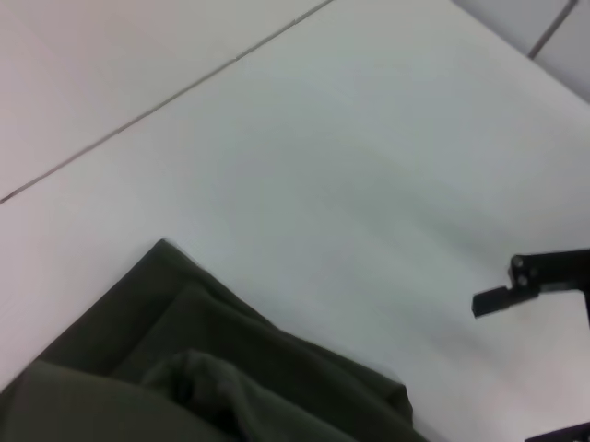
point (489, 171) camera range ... 19.2 inches.
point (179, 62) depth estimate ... 18.4 inches.
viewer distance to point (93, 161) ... 15.9 inches.
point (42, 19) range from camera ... 18.0 inches.
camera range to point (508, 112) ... 20.8 inches.
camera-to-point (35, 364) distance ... 12.4 inches.
